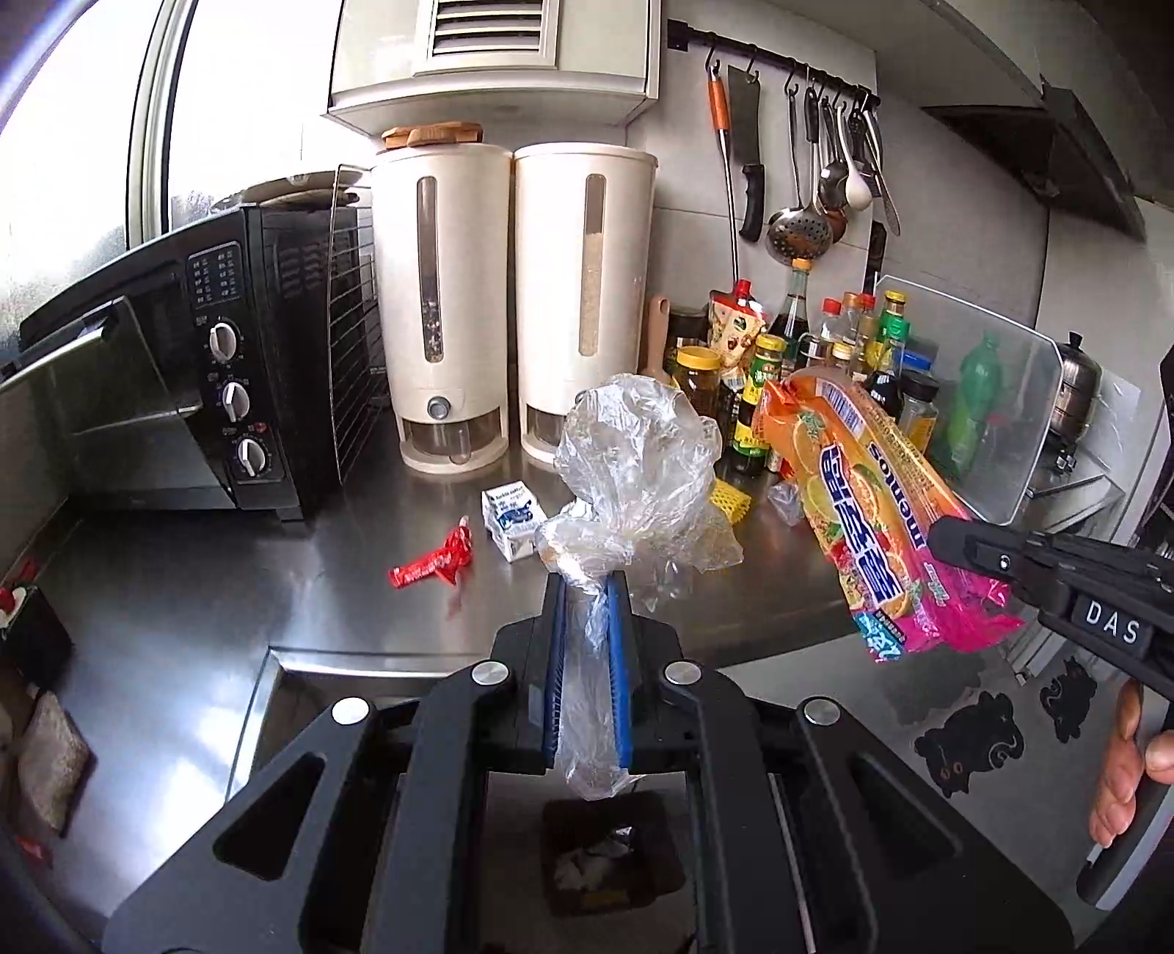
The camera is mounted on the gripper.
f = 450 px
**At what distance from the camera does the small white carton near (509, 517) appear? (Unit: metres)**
0.444

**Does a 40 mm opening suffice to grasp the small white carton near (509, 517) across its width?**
no

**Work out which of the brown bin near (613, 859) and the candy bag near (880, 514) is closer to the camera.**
candy bag

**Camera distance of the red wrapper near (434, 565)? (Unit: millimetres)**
401

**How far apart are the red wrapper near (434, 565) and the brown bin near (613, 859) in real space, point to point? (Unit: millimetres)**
684

